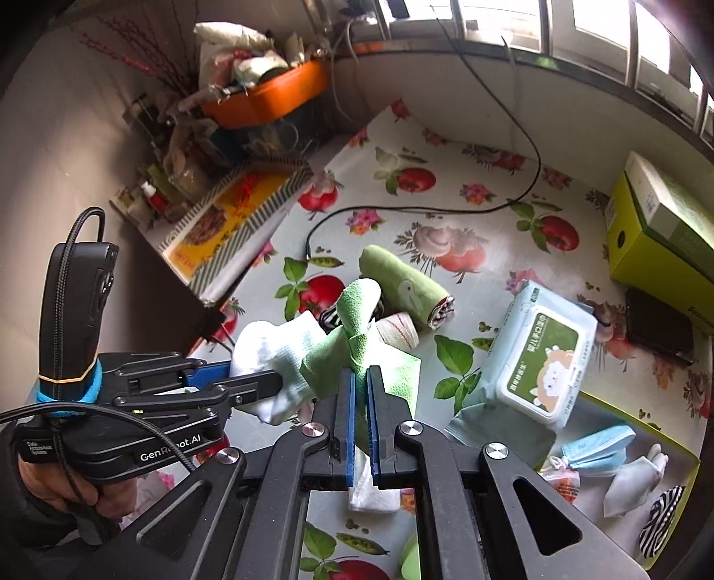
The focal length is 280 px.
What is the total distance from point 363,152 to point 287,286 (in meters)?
0.265

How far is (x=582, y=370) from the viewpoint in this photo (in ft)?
0.567

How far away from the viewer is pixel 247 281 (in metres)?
0.396

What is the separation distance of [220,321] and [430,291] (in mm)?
307

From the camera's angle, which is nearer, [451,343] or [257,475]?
[257,475]

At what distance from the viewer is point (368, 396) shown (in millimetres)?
100

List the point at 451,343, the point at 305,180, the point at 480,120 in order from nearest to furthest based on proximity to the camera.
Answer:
the point at 451,343, the point at 480,120, the point at 305,180

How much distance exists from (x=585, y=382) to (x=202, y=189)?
808 mm

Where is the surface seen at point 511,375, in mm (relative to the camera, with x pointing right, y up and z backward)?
(123, -58, -188)

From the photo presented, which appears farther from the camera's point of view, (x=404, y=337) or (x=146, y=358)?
(x=404, y=337)

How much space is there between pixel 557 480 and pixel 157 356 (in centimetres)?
34.2

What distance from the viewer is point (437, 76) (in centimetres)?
33.7

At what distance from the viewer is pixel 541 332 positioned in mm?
197

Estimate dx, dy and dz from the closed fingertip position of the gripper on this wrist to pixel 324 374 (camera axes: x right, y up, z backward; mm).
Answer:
(-19, -2, -16)

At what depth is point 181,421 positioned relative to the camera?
0.102 meters

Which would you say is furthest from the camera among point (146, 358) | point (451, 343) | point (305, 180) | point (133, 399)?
point (305, 180)

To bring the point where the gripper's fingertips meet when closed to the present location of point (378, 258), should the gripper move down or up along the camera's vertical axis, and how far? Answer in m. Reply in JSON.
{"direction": "up", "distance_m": 0.085}

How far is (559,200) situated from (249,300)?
51.3 centimetres

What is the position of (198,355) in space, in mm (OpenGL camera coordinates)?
(-239, -79, -361)

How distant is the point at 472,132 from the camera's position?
1.320 ft

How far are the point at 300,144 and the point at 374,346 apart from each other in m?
0.553

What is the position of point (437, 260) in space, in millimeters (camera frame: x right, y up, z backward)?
(101, 54, -333)

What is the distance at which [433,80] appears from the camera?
350mm

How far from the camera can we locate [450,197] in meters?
0.382

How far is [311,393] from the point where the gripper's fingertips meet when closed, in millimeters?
61

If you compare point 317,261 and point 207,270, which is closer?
point 317,261

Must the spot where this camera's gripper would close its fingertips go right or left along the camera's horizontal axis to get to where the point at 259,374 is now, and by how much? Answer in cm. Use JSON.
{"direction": "left", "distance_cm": 6.4}
